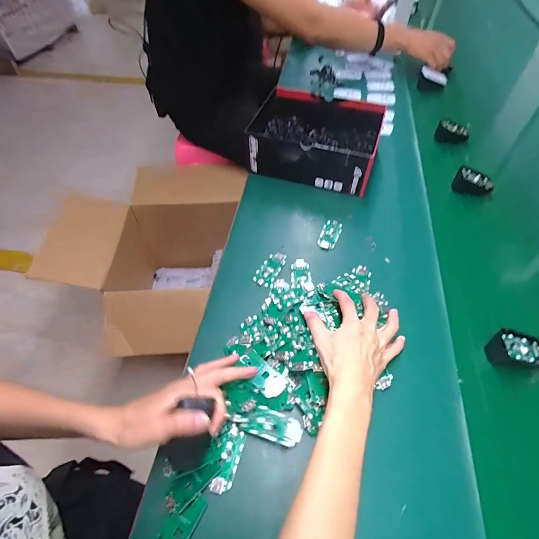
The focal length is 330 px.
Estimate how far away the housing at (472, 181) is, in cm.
63.3
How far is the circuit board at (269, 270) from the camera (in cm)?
51.7
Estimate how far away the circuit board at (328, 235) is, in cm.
55.6
